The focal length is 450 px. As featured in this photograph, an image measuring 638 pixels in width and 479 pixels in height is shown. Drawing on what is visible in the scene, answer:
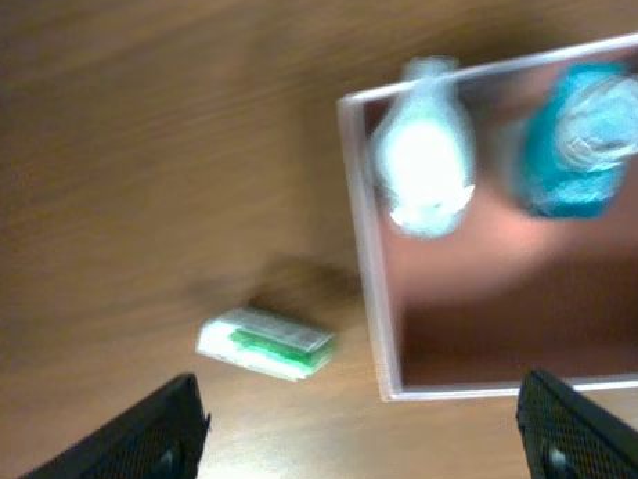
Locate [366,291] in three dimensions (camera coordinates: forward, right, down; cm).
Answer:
(37.4, 4.0, 4.3)

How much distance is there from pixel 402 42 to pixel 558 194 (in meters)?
0.20

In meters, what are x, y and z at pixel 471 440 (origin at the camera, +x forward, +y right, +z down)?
(0.351, 0.123, 0.163)

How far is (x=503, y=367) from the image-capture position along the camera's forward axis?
31.0cm

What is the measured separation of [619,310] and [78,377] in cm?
49.7

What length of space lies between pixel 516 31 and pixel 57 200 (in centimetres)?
45.3

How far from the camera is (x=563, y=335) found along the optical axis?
322 mm

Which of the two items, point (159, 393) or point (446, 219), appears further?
point (446, 219)

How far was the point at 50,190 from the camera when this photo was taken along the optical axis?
0.48 meters

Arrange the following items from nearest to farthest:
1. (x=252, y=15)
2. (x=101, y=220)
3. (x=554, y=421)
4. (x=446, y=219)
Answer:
(x=554, y=421), (x=446, y=219), (x=252, y=15), (x=101, y=220)

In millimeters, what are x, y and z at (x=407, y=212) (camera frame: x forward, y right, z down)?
(255, 51, -16)

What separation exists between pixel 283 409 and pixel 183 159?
24.2 cm

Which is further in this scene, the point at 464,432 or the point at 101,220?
the point at 101,220

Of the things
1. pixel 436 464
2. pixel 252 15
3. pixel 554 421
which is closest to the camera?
pixel 554 421

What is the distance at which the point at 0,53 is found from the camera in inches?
19.39

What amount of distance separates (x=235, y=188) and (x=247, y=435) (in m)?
0.22

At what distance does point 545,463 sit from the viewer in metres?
0.08

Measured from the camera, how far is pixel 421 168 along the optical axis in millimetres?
230

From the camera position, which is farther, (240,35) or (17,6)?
(17,6)

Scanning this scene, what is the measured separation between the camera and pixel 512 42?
32.8 cm

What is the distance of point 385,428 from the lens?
374 mm

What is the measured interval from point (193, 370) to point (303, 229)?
0.563 ft

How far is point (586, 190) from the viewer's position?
20.5cm
